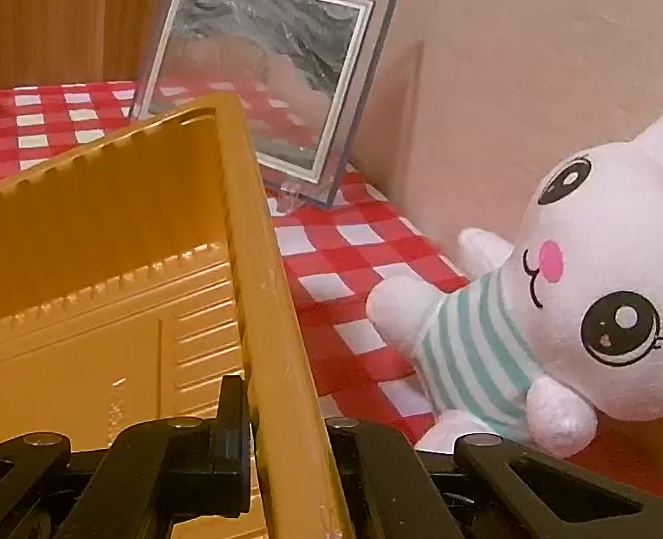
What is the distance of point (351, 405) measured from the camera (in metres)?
0.314

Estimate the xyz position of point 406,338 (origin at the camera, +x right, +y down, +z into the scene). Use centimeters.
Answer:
(3.5, 3.2, 30.1)

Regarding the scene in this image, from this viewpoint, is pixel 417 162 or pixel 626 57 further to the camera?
pixel 417 162

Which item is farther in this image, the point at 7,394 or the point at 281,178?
the point at 281,178

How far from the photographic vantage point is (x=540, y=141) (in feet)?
1.210

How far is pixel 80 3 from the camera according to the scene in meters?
0.621

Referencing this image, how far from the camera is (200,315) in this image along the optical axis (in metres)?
0.236

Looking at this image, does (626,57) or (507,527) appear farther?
(626,57)

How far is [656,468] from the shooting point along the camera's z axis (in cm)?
29.6

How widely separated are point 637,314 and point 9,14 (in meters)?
0.657

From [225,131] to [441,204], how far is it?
0.885 ft

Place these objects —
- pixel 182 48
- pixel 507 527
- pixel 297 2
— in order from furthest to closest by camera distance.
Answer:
pixel 182 48 → pixel 297 2 → pixel 507 527

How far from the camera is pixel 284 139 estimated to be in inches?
18.89

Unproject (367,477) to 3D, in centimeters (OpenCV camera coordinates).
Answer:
(0.5, 2.7, 8.1)

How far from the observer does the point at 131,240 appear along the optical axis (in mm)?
269

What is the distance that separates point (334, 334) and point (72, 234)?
158 millimetres

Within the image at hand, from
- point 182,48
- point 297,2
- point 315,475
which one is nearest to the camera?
point 315,475

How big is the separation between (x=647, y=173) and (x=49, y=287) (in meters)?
0.260

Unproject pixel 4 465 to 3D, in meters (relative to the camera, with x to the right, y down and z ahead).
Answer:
(-0.043, 0.027, 0.076)

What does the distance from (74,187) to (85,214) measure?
1.3cm

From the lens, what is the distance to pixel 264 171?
0.490 meters

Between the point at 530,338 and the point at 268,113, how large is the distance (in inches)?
12.18

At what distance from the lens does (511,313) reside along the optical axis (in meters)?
0.252
